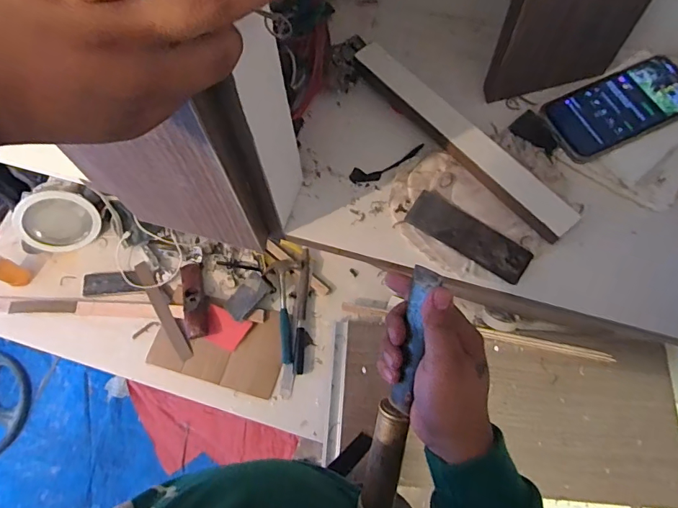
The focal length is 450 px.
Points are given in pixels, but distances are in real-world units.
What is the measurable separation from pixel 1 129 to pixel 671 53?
0.666 metres

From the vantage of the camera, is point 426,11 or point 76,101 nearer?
point 76,101

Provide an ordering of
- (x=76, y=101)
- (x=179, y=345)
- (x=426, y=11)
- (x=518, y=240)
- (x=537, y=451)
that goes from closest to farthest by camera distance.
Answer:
(x=76, y=101), (x=518, y=240), (x=426, y=11), (x=537, y=451), (x=179, y=345)

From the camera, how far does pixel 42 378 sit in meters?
1.917

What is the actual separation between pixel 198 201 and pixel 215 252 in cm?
73.6

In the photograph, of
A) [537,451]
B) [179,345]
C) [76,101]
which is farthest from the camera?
[179,345]

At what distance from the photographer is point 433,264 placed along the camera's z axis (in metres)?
0.481

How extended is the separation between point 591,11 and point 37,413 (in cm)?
230.2

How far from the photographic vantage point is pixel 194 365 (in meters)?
1.058

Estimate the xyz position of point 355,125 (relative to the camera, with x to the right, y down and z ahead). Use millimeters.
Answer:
(20, -155, 548)

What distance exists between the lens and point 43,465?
180.7cm

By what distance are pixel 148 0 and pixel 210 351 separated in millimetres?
977

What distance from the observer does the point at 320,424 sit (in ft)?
3.270

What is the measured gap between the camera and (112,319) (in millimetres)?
1086

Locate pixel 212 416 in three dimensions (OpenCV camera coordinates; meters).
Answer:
(-0.523, 0.671, 1.817)

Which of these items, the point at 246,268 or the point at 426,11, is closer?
the point at 426,11

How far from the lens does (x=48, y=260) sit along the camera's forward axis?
3.752ft

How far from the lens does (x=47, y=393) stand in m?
1.920

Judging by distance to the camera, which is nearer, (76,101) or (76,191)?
(76,101)

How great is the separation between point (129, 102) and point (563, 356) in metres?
1.015

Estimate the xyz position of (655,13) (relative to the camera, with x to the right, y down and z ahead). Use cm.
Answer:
(35.5, -27.0, 52.4)

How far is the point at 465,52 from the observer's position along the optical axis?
0.582 meters

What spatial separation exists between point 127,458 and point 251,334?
1.172 meters
